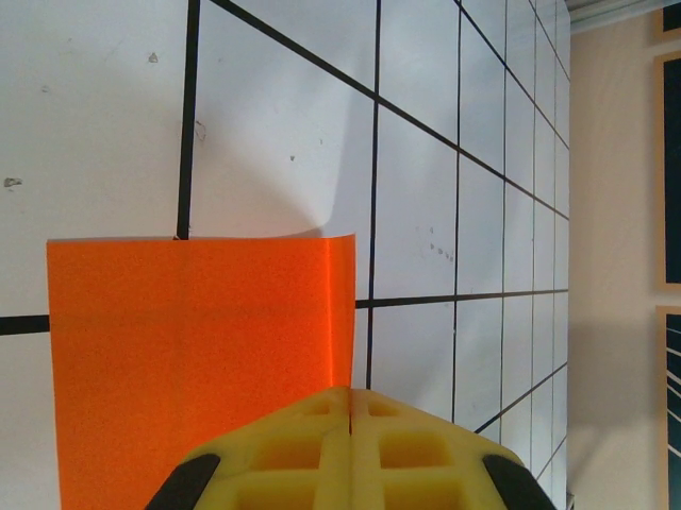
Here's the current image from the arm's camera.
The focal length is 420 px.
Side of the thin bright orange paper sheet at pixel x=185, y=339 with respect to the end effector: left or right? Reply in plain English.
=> With the gripper as reference, the thin bright orange paper sheet sits to the left.
